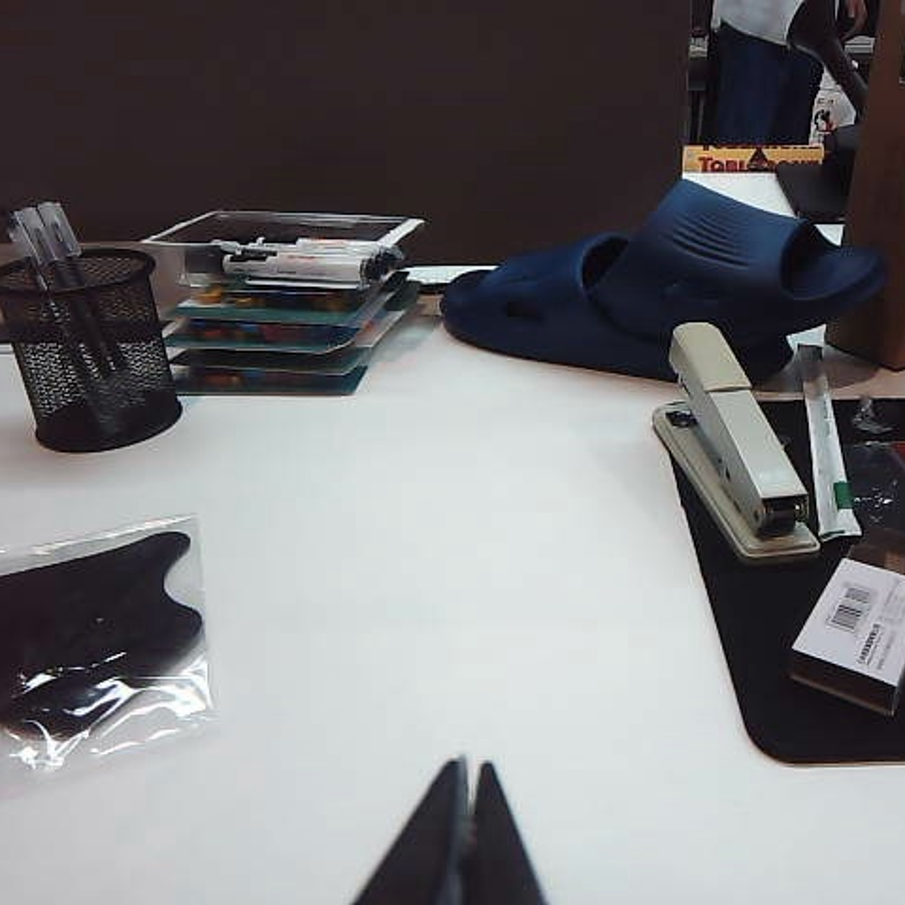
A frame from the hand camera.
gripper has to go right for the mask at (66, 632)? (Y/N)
N
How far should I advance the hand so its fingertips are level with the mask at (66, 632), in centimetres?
20.2 centimetres from the fingertips.
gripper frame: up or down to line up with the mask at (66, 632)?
It's down.
